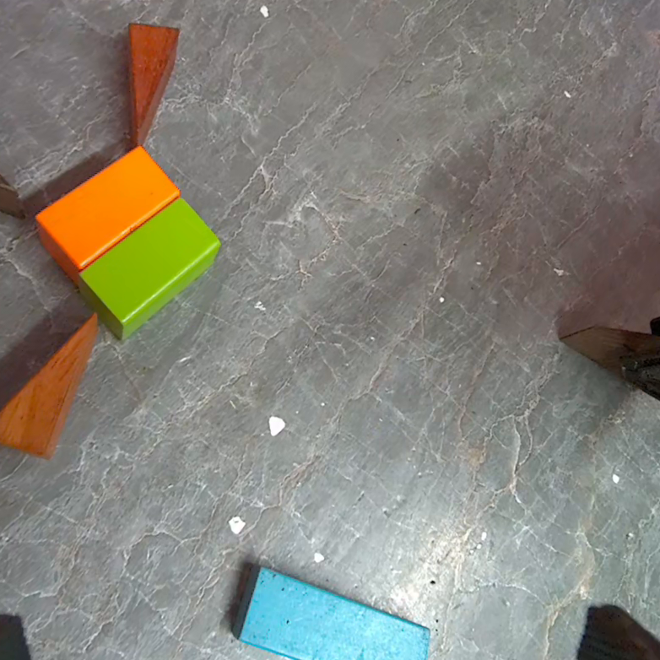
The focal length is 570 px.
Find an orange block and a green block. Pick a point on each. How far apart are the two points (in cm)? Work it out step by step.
Orange block: at (89, 220), depth ≈ 25.8 cm
Green block: at (134, 280), depth ≈ 25.7 cm
Offset in the image plane ≈ 3.3 cm
Depth offset = 25.8 - 25.7 = 0.1 cm
Distance = √(offset in the image plane² + depth offset²) = √(3.3² + 0.1²) = 3.3 cm
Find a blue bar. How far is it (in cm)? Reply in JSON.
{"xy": [303, 624], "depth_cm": 25.5}
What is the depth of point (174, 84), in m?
0.324
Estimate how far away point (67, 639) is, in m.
0.238
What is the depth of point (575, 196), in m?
0.402
